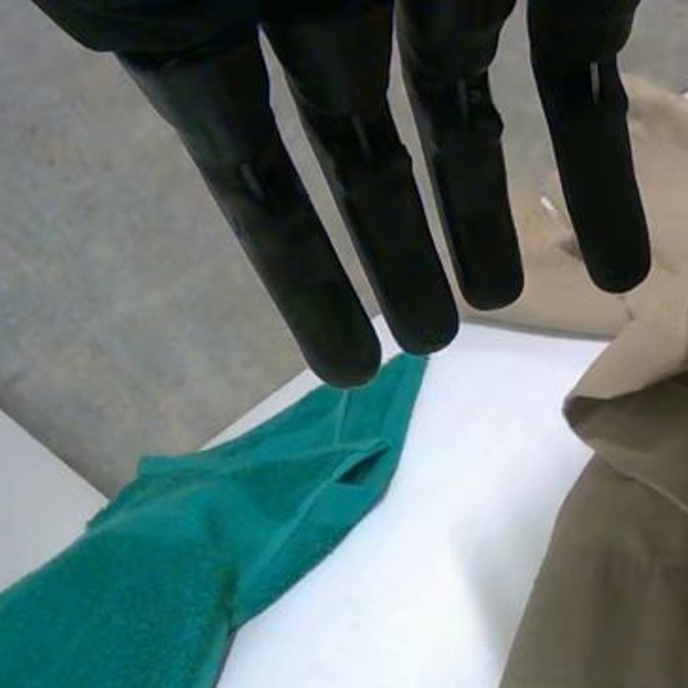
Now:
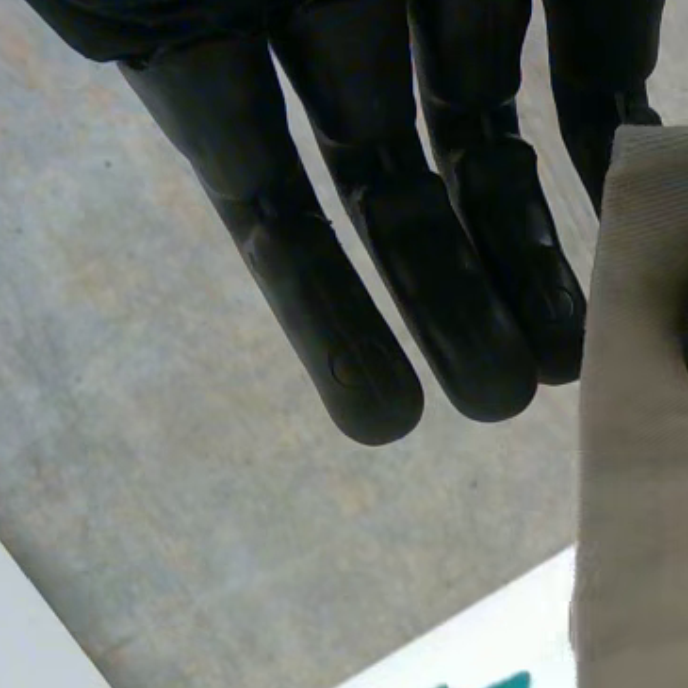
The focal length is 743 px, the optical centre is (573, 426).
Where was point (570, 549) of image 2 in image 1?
hidden
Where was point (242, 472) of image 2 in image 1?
[101, 180]
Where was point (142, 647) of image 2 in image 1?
[38, 381]
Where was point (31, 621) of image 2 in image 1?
out of view
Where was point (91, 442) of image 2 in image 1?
out of view
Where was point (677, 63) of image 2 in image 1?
out of view
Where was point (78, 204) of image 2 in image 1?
out of view
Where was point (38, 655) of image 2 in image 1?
out of view
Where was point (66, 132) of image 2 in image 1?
out of view
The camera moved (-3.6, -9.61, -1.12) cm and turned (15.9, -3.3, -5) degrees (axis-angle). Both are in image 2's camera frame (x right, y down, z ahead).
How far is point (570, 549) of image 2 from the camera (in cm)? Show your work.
Same point in image 1: hidden, so can't triangulate
Depth by eye ~ 71.3 cm
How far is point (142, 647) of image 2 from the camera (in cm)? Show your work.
Same point in image 1: (38, 381)
Lens distortion: too large to triangulate
Depth by eye ~ 64.9 cm
